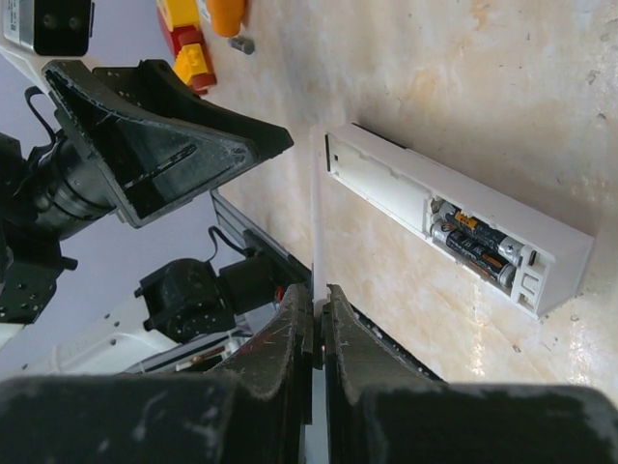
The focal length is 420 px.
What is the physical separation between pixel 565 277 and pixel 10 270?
34.4 cm

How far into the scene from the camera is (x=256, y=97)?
40.2cm

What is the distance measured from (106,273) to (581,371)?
0.748 meters

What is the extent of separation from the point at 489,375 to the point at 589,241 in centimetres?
10.8

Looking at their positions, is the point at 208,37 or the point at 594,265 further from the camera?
the point at 208,37

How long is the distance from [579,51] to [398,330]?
0.701 ft

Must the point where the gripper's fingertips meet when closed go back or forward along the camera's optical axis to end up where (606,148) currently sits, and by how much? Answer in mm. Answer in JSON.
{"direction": "back", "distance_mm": 23}

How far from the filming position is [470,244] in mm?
168

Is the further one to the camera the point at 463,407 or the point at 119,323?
the point at 119,323

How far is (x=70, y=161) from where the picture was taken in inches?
10.97

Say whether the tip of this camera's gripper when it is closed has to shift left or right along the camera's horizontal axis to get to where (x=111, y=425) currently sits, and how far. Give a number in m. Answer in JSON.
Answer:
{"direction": "left", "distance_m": 0.019}

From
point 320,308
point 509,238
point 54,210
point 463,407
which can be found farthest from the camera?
point 54,210

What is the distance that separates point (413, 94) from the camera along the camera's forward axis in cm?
19.9

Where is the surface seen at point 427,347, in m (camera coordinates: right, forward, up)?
(0.077, 0.266, -0.075)

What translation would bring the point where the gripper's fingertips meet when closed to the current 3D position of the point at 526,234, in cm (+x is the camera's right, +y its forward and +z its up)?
(7.3, -0.7, 2.1)

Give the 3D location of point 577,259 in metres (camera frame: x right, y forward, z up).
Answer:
(0.093, 0.139, -0.010)

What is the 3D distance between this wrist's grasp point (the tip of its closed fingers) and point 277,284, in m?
0.359

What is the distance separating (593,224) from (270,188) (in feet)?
1.156

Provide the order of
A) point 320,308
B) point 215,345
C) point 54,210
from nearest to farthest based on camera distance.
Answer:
point 320,308
point 54,210
point 215,345

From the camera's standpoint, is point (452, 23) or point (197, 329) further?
point (197, 329)

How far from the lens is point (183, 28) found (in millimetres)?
495

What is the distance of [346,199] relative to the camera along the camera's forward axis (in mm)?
302

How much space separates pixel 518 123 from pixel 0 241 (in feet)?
1.051

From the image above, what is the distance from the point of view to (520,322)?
0.602 ft

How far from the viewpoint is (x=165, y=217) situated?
768mm

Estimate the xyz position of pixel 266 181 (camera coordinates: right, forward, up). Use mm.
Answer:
(-45, 458, 55)

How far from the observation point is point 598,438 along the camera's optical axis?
0.030m
